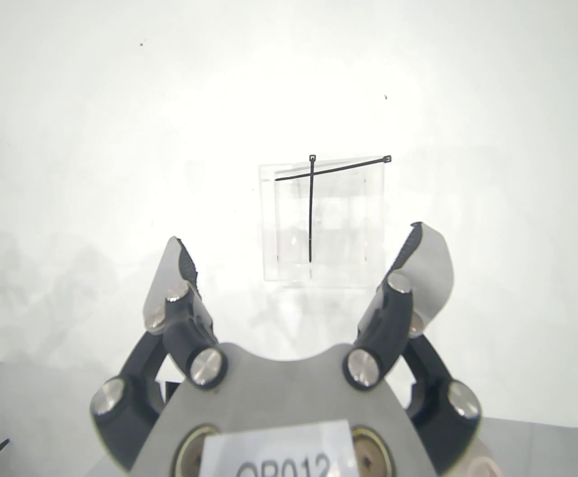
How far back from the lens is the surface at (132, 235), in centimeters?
Roughly 22.6 centimeters.

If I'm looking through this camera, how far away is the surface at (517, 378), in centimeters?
The surface at (517, 378) sits about 18.0 centimeters away.

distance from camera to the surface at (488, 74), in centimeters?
16.7 centimeters from the camera.

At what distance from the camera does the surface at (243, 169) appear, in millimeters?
Depth: 203 millimeters.

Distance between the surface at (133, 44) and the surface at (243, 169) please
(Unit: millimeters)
~173 millimeters

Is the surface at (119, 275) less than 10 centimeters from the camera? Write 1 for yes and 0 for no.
0

